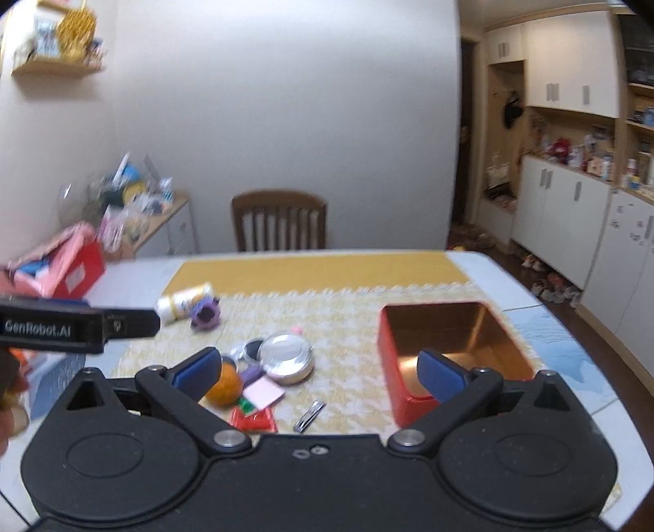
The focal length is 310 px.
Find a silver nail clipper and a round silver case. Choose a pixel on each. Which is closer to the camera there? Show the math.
Silver nail clipper: pixel (305, 422), depth ≈ 33.8 cm
Round silver case: pixel (285, 353), depth ≈ 40.0 cm
Comparison: 33.8 < 40.0
Closer: silver nail clipper
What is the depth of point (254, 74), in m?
1.070
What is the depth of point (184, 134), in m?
1.154
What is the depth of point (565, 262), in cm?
178.1
